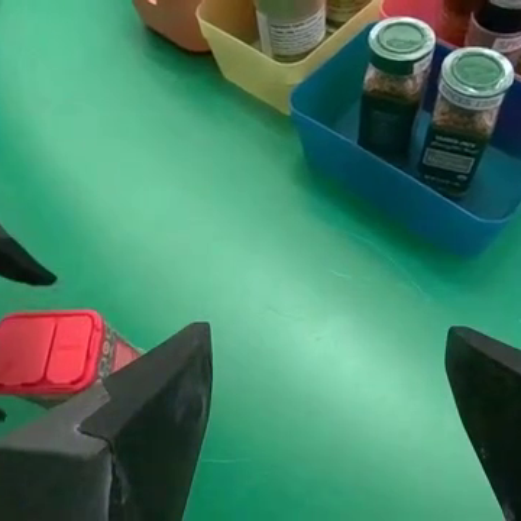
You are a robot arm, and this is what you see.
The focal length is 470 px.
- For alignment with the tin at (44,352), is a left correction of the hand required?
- Yes
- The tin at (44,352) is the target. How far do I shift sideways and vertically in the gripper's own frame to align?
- 5.9 inches left / 3.3 inches down
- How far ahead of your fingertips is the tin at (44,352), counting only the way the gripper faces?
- Approximately 5.2 inches
